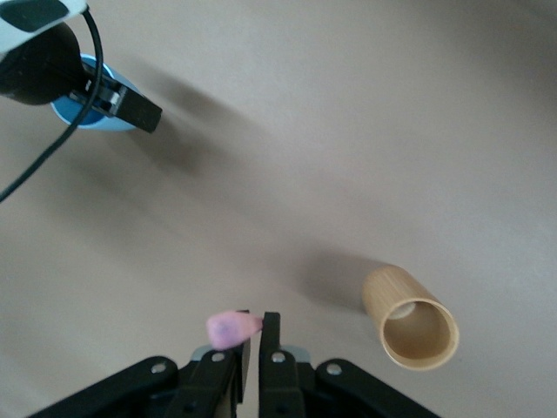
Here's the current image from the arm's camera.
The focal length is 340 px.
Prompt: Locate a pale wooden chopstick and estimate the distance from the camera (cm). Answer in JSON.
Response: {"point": null, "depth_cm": null}

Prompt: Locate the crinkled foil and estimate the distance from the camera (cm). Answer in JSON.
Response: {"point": null, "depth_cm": null}

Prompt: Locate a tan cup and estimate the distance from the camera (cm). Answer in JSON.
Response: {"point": [413, 325], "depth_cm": 43.7}

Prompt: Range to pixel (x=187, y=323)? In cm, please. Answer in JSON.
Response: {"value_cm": 50.3}

